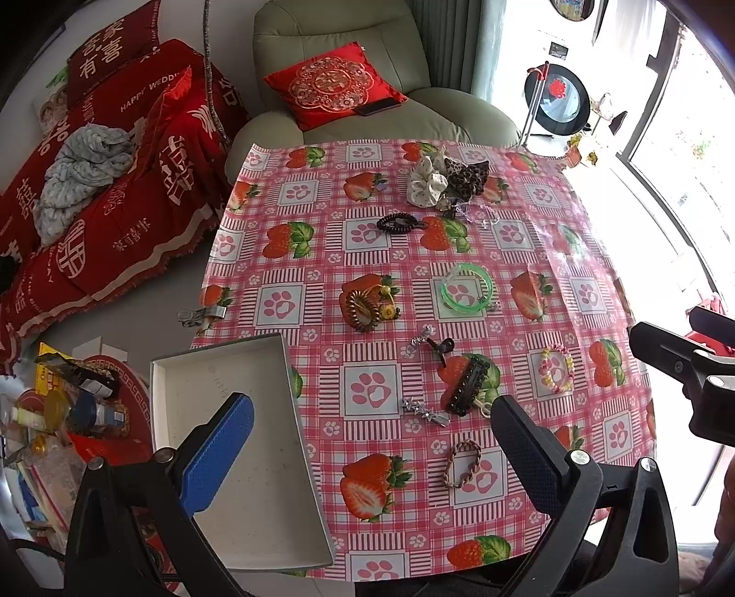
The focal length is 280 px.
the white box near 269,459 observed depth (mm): 294
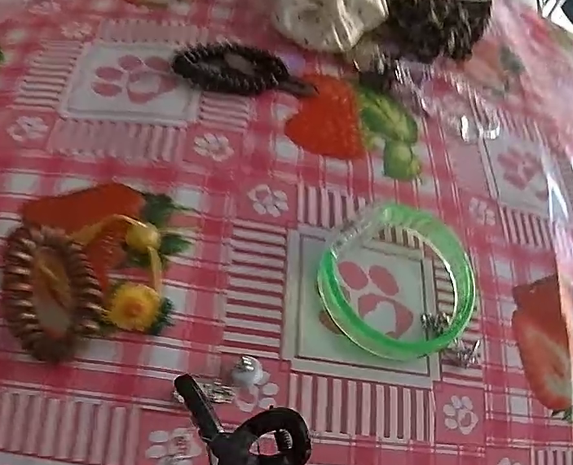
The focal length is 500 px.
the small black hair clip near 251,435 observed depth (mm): 121
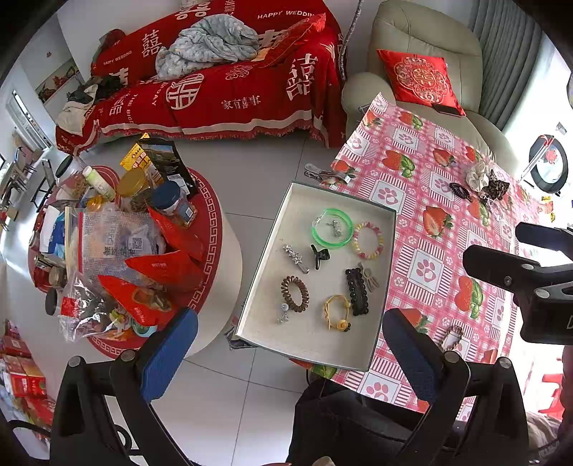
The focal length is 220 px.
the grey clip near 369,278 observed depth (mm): 359
